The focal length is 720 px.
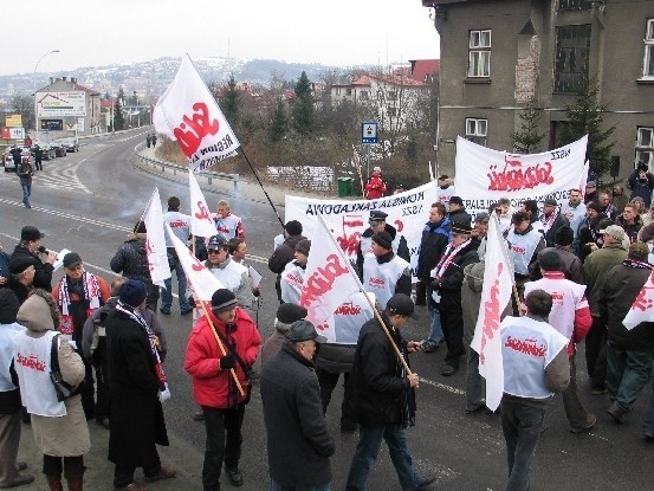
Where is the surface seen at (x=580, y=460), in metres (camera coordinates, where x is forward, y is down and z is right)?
(6.49, 1.93, 2.26)

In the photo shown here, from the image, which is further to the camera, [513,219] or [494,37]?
[494,37]

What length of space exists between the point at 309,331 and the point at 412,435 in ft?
9.49

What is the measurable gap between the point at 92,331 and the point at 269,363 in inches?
101

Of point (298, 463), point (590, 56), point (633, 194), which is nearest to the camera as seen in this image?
point (298, 463)

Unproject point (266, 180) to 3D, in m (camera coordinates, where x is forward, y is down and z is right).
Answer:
(34.40, -3.09, -2.87)

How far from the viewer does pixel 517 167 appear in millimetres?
11477

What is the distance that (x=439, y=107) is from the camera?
2784 centimetres

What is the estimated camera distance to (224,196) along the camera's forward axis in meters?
29.0

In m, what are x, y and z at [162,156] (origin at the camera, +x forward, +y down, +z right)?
(52.78, -6.47, -12.00)

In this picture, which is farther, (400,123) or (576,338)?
(400,123)

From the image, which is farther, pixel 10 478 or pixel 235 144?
pixel 235 144

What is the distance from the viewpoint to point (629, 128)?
22094 mm

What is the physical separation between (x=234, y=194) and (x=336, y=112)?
131 feet

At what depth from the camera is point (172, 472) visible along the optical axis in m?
6.26

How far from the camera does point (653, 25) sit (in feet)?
70.1

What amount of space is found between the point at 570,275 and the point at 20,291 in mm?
5617

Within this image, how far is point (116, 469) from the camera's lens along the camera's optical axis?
6.02 m

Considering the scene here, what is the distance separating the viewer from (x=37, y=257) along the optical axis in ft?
26.5

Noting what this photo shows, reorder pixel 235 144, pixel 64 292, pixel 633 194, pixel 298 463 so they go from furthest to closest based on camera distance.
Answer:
pixel 633 194 → pixel 235 144 → pixel 64 292 → pixel 298 463

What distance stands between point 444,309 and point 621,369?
205cm

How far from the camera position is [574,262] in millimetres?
7711

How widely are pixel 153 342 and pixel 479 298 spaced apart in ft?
11.3
